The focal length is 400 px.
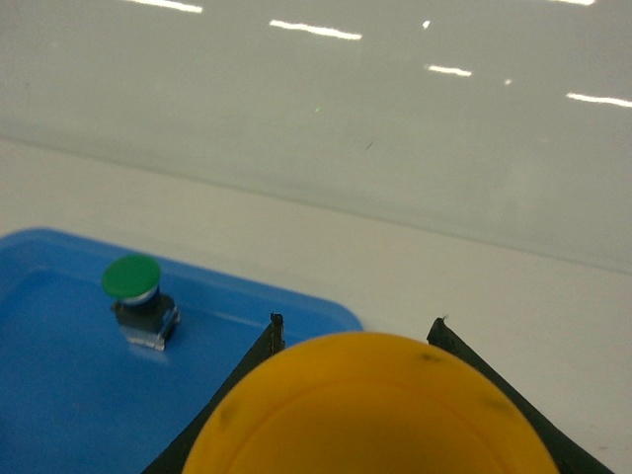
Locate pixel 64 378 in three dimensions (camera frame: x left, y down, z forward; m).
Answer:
(0.192, 0.097, 0.294)

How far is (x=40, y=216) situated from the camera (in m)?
0.412

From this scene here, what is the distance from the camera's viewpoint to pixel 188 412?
0.286 metres

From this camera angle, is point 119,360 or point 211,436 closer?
point 211,436

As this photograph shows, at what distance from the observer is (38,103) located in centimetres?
48.9

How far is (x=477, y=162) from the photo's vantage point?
0.427m

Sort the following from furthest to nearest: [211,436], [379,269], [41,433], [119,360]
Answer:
[379,269] > [119,360] > [41,433] > [211,436]

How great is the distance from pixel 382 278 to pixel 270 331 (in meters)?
0.295

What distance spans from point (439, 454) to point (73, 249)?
0.367m

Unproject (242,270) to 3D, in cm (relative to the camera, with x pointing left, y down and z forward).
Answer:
(7.8, 2.1, 38.5)

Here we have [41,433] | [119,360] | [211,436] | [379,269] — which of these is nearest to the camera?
[211,436]

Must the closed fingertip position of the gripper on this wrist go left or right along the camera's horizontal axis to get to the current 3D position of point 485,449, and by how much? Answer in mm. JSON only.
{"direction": "right", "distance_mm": 19}

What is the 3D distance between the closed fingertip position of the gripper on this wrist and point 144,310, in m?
0.230

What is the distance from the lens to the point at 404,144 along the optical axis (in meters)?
0.431

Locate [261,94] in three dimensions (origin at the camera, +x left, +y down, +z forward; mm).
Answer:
(68, -169, 433)

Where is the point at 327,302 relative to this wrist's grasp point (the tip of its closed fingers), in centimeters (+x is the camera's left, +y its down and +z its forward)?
(0.5, 2.3, 22.8)

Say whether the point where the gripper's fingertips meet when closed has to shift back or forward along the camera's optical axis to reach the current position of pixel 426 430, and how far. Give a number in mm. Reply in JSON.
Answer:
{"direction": "back", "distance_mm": 35}

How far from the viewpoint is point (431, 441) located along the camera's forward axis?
0.066 metres

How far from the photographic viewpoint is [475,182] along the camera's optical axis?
17.19 inches

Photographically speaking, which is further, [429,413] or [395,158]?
[395,158]

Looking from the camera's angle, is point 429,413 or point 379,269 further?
point 379,269

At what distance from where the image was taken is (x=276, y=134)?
1.481 feet

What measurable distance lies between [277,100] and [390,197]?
16.7 centimetres

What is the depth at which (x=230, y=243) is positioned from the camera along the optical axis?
0.410 m

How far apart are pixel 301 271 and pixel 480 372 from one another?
31.0 centimetres

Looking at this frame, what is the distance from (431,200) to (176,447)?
1.404 ft

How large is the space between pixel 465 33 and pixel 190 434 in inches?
16.48
